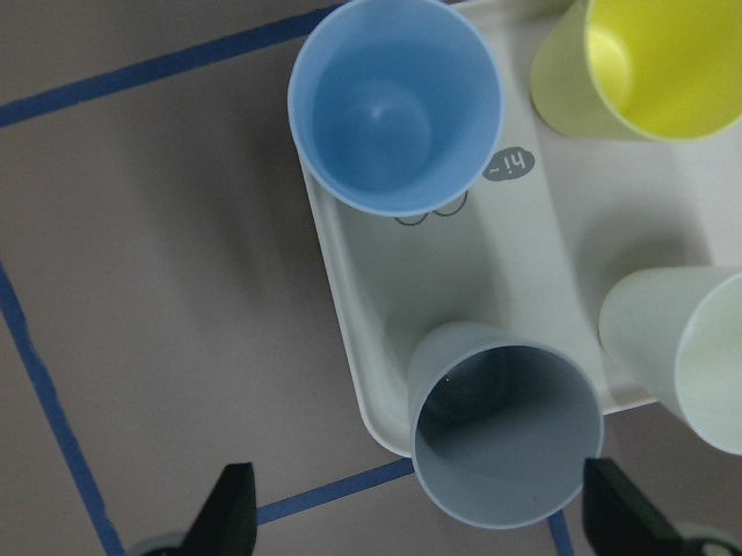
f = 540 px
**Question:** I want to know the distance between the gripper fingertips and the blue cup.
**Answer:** 176 millimeters

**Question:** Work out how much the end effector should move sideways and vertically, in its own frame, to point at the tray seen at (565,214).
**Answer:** right 88 millimeters, up 77 millimeters

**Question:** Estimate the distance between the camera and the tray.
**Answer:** 285 millimeters

